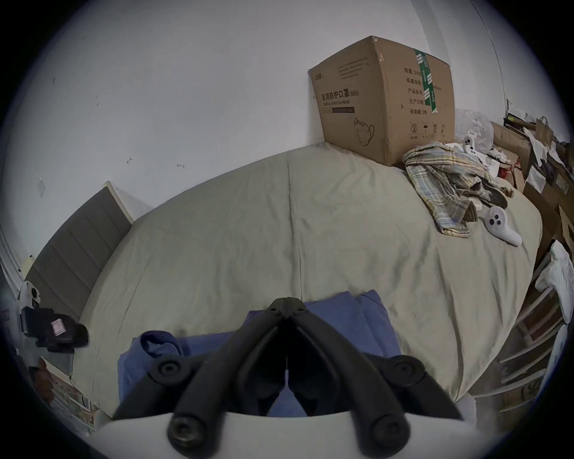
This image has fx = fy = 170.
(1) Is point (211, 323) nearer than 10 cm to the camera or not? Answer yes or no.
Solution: No
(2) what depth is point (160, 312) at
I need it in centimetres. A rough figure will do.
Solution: Approximately 28 cm
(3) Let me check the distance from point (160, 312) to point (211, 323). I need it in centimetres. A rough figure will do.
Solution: Approximately 16 cm
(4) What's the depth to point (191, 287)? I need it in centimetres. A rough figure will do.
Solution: Approximately 32 cm
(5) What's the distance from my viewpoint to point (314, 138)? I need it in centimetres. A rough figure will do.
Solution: Approximately 99 cm
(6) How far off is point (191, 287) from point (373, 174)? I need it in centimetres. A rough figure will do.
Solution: Approximately 61 cm
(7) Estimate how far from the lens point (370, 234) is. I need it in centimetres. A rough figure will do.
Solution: Approximately 31 cm
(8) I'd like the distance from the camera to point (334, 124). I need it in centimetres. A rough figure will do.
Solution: Approximately 79 cm
